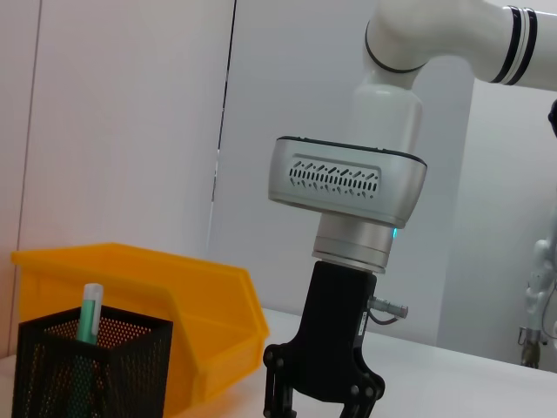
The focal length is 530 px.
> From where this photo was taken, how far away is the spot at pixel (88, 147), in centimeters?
63.3 centimeters.
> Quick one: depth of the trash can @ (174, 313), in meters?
Its depth is about 0.429 meters.
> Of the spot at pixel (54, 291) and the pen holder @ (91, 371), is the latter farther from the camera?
no
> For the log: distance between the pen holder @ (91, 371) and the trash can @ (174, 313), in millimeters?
About 116 millimeters apart.
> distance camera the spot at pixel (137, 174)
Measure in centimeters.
I'd say 72.9 centimeters.
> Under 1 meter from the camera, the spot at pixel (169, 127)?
yes
